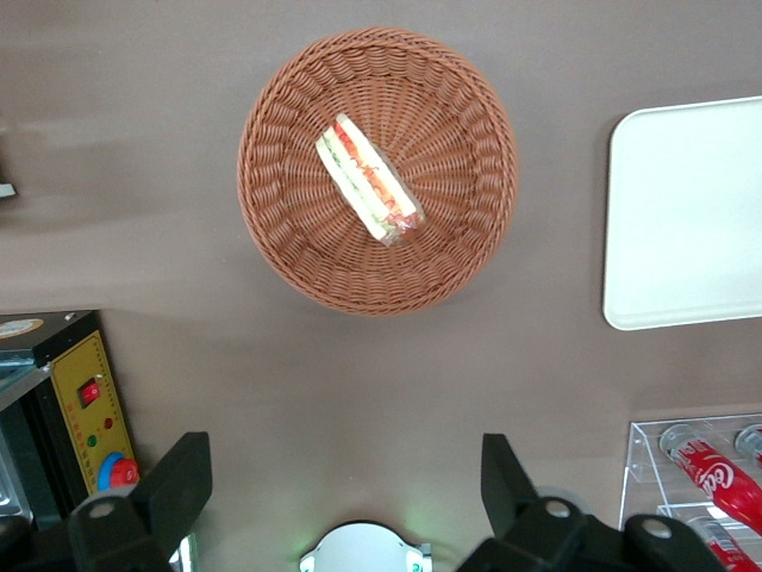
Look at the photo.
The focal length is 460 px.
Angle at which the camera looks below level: 73°
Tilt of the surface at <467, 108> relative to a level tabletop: 64°
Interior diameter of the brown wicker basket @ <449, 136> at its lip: 10.8 inches
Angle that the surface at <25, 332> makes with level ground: 90°
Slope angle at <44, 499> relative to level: 1°
